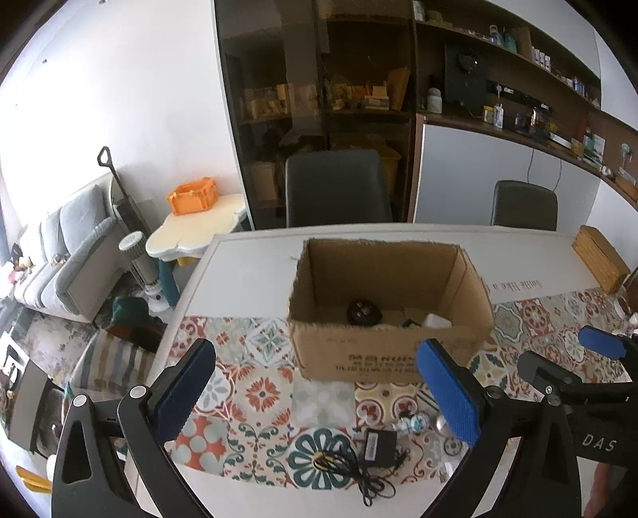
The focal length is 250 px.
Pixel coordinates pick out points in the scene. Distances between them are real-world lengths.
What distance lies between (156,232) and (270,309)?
124.6cm

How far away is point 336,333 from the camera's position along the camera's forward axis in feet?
0.790

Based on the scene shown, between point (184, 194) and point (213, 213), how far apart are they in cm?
23.2

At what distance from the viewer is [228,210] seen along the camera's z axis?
1.329 metres

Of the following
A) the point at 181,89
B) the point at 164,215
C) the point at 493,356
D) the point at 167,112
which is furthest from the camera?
the point at 164,215

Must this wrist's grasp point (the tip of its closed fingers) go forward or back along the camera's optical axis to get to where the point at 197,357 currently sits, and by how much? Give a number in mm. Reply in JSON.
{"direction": "back", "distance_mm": 43}

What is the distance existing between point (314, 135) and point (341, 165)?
0.342 metres

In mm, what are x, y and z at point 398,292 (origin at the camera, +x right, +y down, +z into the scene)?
(136, 35, 390)

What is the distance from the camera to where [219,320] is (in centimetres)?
44.2

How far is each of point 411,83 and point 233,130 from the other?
83.3cm

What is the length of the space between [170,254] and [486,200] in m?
1.658

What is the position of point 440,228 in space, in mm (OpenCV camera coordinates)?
(345, -119, 616)

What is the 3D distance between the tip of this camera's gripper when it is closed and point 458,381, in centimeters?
7.9

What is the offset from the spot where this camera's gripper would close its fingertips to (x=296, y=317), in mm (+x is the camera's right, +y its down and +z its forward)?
(-23, 20, 151)

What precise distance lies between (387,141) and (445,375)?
1252mm

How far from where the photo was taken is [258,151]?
1097 millimetres

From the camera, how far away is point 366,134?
1052 mm

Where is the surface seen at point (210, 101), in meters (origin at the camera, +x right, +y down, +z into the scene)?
(-0.637, -1.021, 1.108)

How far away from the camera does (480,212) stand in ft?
3.389

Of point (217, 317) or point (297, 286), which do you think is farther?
point (217, 317)

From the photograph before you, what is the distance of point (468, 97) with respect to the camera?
91.3 centimetres

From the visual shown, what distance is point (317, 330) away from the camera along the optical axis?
24.0 centimetres

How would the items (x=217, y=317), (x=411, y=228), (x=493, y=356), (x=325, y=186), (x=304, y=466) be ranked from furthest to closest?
(x=325, y=186)
(x=411, y=228)
(x=217, y=317)
(x=493, y=356)
(x=304, y=466)

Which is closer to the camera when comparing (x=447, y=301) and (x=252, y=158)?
(x=447, y=301)

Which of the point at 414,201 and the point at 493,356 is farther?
the point at 414,201

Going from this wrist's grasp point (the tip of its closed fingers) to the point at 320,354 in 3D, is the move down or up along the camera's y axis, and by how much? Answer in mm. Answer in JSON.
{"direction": "down", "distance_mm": 62}

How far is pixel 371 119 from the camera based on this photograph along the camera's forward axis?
3.252ft
